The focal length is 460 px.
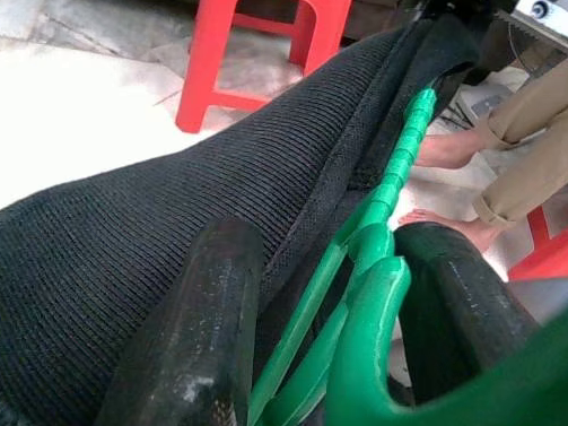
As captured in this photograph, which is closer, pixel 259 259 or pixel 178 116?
pixel 259 259

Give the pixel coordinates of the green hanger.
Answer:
(375,270)

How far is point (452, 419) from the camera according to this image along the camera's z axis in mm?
53

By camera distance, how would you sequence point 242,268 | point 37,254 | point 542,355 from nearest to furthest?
point 542,355 < point 242,268 < point 37,254

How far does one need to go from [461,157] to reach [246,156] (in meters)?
0.966

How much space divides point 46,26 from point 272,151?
1.147 meters

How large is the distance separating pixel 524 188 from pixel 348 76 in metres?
0.886

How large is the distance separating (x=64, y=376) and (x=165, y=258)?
30mm

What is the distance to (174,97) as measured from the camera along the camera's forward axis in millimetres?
1066

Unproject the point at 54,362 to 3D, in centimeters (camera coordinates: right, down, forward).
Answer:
(-4.2, 2.7, 8.3)

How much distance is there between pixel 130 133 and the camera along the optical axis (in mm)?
971

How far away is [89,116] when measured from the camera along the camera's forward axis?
96.0 centimetres

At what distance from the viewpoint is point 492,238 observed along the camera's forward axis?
39.79 inches

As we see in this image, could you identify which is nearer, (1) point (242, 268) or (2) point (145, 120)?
(1) point (242, 268)

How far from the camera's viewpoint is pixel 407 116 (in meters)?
0.130

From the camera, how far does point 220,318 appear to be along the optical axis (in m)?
0.062

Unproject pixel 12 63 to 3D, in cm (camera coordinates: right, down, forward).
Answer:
(-57.8, -31.8, 96.8)

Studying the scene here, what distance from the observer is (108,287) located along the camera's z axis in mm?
95
